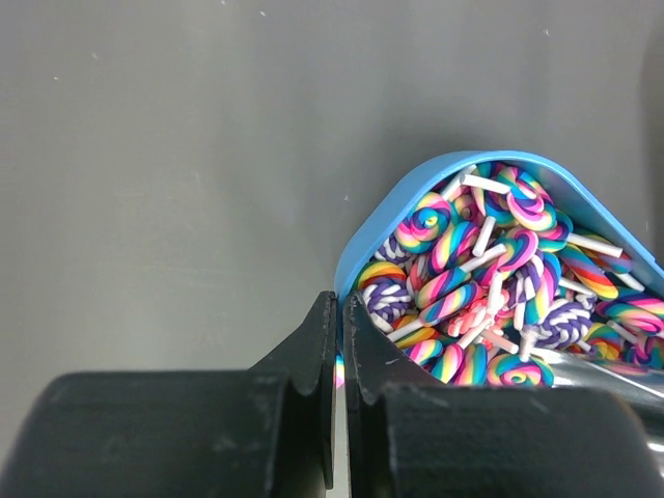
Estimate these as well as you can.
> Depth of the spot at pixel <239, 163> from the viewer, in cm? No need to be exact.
17 centimeters
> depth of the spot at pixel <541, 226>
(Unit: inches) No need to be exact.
6 inches
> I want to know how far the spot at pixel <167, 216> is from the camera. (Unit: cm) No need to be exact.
17 centimeters
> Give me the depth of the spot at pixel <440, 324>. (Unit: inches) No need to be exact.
6 inches
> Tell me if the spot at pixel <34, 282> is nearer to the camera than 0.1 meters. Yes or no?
no
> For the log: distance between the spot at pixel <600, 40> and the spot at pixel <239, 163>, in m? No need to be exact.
0.15 meters
